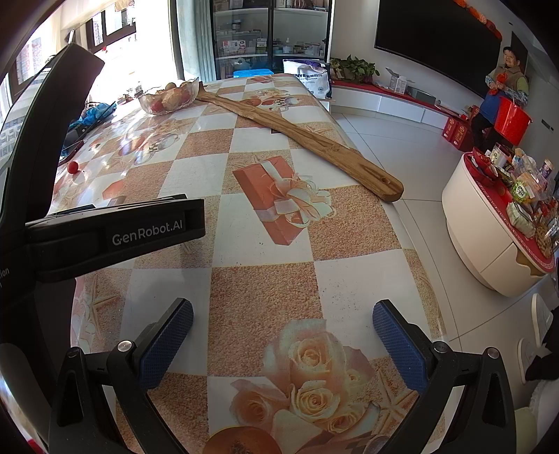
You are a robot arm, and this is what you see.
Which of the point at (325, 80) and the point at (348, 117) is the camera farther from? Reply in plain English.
The point at (348, 117) sits farther back.
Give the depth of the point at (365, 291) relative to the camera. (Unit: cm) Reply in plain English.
11.7cm, roughly.
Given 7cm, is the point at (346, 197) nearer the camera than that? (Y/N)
N
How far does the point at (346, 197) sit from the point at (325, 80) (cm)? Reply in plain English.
approx 156.3cm
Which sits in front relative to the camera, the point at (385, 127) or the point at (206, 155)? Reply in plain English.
It looks like the point at (206, 155) is nearer.
